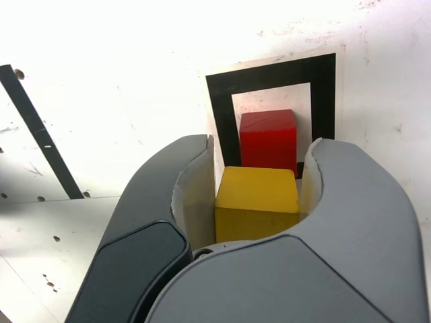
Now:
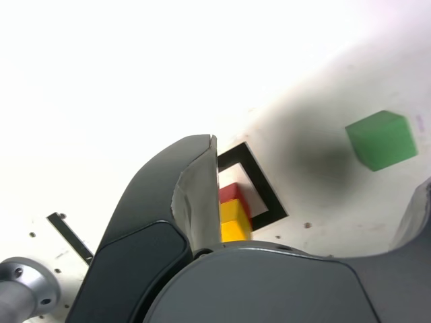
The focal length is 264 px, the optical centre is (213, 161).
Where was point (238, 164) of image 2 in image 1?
[307, 84]
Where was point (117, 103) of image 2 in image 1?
out of view
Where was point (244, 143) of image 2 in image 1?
[332, 55]
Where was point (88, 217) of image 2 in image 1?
[59, 90]
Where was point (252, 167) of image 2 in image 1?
[323, 96]
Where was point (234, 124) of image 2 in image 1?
[334, 18]
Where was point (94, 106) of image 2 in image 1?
out of view
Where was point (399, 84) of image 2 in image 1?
out of view
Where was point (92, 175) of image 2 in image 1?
[81, 25]
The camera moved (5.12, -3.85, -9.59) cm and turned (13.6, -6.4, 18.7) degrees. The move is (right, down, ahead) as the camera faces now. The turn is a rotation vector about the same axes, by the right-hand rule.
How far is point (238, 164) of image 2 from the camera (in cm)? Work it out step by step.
In image 1: (307, 84)
Lens distortion: small
Corrected for the turn = (307, 84) rotated by (-13.6, 6.4, -18.7) degrees = (315, 116)
Disparity in x = 315 - 238 = 77 px
Pixels from centre = 315 - 213 = 102 px
Depth = (focal length × move right - pixels from centre × move ahead) / disparity = (264 × 5.12 - 102 × (-9.59)) / 77 = (1351.68 - (-978.18)) / 77 = 2329.86 / 77 = 30.3 cm
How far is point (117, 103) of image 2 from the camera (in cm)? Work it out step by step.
In image 1: out of view, so can't triangulate
Depth ≈ 29.3 cm
